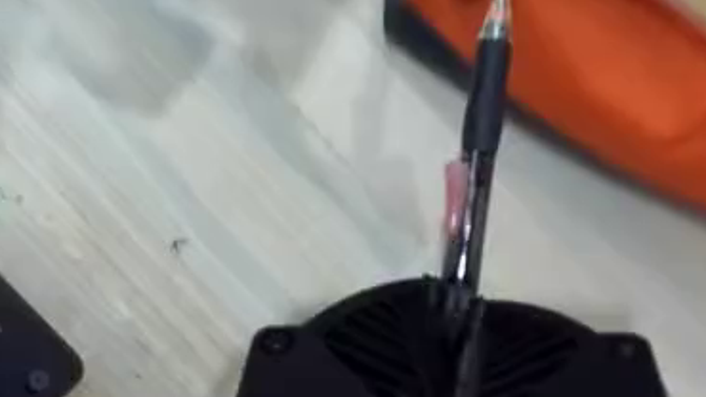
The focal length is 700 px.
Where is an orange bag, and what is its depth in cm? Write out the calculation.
Pixel: (624, 77)
Endpoints: (580, 146), (663, 0)
Size in pixels = √((663 - 580)² + (146 - 0)²) = 168 px
Physical size ≈ 7.0 cm
Distance from the camera = focal length × physical size / size in pixels = 700 × 7.0 / 168 = 29.2 cm
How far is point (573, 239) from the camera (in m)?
0.340
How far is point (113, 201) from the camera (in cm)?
32.3
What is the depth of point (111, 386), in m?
0.318
